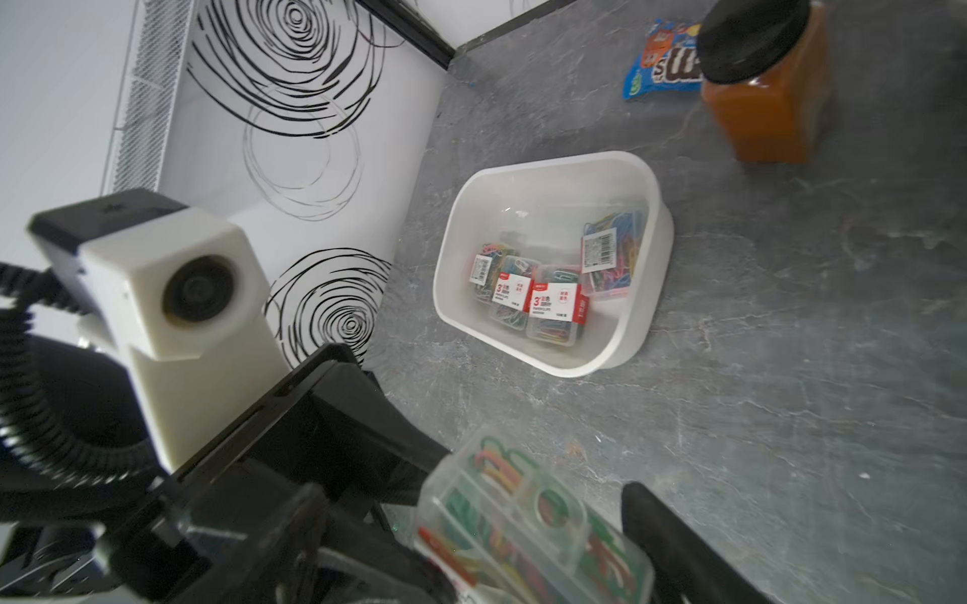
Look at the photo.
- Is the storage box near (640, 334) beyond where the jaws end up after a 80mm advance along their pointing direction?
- Yep.
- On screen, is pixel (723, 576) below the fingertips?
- Yep.
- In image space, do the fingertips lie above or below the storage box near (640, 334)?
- In the picture, the fingertips are below the storage box near (640, 334).
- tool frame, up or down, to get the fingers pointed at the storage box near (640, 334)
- Move the gripper down.
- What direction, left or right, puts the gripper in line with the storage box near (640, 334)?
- Right, no doubt.
